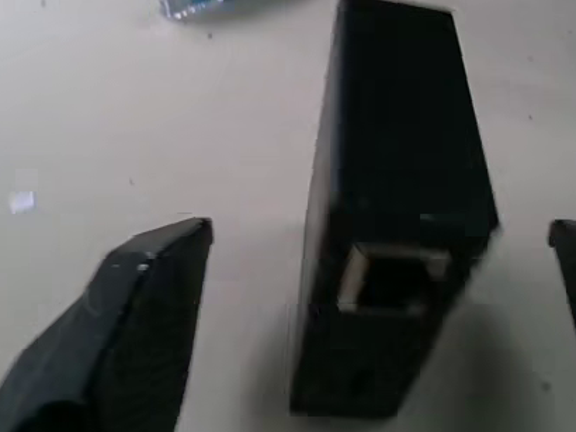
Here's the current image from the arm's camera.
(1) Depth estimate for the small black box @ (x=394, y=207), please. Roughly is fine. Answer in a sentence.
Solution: It's roughly 7 cm from the lens.
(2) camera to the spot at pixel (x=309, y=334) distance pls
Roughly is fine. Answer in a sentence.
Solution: I'd estimate 9 cm.
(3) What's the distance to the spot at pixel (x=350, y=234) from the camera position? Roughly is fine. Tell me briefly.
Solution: Maybe 7 cm.
